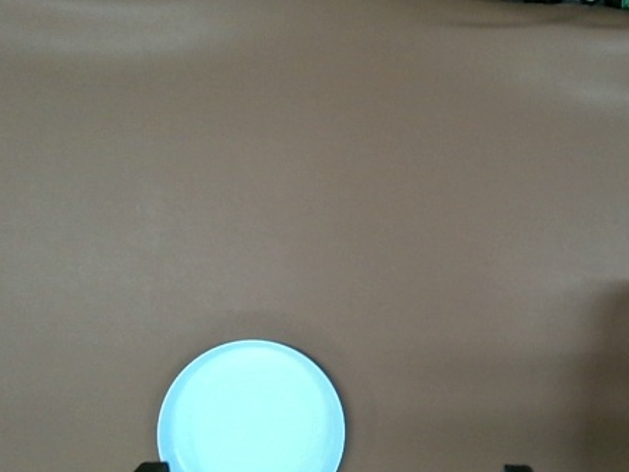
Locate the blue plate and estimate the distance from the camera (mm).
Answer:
[253,432], 565 mm

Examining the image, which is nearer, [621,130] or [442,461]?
[442,461]

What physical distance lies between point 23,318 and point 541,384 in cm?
54.2

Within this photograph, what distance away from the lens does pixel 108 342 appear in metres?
0.59

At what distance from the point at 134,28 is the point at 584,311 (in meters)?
0.57

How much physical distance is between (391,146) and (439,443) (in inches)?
12.55

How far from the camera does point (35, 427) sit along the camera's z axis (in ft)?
1.90

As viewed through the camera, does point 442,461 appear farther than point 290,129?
No

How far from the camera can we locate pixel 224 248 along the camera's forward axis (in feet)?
1.95

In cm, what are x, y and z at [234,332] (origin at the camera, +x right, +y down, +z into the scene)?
(-8.2, 10.1, 58.3)

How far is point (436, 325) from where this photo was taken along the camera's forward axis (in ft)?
1.89

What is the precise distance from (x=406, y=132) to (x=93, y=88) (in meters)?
0.33

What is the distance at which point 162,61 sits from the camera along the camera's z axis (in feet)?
2.05

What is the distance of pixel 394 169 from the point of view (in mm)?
599

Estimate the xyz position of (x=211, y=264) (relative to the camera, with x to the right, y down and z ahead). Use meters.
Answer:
(-0.106, 0.031, 0.593)

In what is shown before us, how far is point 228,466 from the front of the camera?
0.56 m

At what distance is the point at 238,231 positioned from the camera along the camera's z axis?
597 mm
